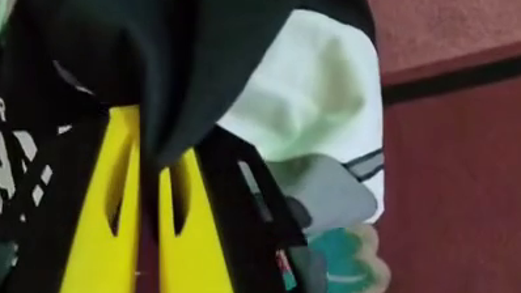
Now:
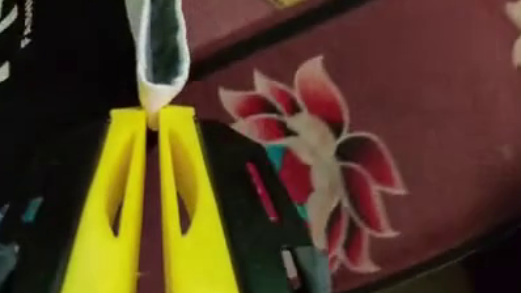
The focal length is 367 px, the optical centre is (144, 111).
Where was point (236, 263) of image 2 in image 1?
on the gripper
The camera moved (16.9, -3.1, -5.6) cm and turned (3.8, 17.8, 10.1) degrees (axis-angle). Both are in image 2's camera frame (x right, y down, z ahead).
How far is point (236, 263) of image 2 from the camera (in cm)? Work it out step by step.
In image 1: it moves with the camera, so can't triangulate
Depth ≈ 7.0 cm
